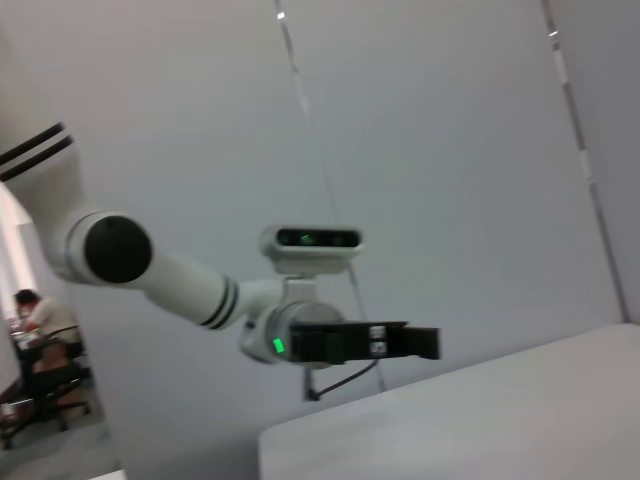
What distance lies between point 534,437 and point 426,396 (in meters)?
0.237

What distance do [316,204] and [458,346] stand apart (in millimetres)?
321

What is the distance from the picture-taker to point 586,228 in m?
0.970

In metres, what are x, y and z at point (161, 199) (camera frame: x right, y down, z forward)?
(-0.255, -0.065, 0.937)

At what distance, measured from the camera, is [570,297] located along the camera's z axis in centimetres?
97.5

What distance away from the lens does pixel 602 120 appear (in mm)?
907

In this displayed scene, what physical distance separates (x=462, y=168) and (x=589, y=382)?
366mm

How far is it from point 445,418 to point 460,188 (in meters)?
0.363

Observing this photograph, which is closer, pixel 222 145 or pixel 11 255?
pixel 222 145

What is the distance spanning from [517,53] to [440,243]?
1.045 feet

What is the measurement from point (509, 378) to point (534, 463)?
0.270m

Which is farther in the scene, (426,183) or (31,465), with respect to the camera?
(31,465)

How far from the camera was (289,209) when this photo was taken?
949 millimetres

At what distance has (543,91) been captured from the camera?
3.136 feet

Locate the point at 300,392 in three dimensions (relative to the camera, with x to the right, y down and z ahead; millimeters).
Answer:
(-42, 239, 959)

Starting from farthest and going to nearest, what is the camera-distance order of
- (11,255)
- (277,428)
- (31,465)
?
(11,255) > (31,465) > (277,428)

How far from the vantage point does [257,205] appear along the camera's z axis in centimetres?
94.6

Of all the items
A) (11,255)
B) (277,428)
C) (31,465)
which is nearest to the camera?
(277,428)

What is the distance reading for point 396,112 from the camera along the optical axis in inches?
37.36

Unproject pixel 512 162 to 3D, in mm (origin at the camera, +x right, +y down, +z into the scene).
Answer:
(293, -125, 960)

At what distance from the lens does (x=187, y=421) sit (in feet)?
3.119

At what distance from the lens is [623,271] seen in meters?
0.959

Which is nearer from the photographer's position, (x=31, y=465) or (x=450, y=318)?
(x=450, y=318)
